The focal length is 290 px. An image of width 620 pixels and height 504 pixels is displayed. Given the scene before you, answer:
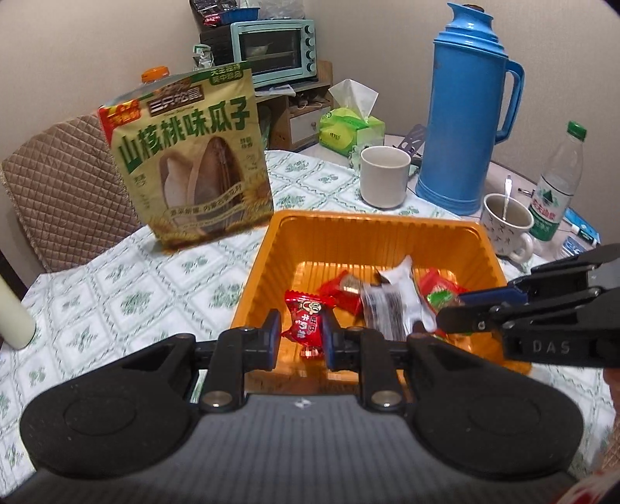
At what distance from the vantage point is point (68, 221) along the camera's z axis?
0.762m

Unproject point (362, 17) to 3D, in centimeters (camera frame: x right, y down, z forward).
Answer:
(25.1, -95.8, 91.6)

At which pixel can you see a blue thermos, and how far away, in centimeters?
[469, 113], 35.4 centimeters

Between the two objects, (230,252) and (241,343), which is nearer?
(241,343)

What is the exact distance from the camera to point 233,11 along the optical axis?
2.640 ft

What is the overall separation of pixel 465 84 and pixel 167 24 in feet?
3.962

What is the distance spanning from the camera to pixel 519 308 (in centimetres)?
13.1

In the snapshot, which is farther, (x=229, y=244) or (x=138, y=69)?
(x=138, y=69)

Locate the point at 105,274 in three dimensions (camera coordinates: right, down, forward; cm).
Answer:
(-31.6, 4.7, 38.6)

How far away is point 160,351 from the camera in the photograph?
84mm

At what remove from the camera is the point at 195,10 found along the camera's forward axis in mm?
910

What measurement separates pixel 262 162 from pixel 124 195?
78.6cm

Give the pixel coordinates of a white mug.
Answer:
[386,176]

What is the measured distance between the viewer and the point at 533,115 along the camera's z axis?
64.2cm

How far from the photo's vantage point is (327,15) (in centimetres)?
100.6

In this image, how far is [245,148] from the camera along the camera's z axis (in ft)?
1.187

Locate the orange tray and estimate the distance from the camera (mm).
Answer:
(372, 227), 350 mm

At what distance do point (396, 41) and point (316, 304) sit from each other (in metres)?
1.184

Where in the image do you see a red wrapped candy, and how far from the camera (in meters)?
[306, 320], 0.150 meters

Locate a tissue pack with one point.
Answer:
(351, 128)

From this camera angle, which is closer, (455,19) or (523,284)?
(523,284)

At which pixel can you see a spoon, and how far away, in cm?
(507, 188), 37.3 cm

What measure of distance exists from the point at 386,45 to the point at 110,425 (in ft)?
4.250
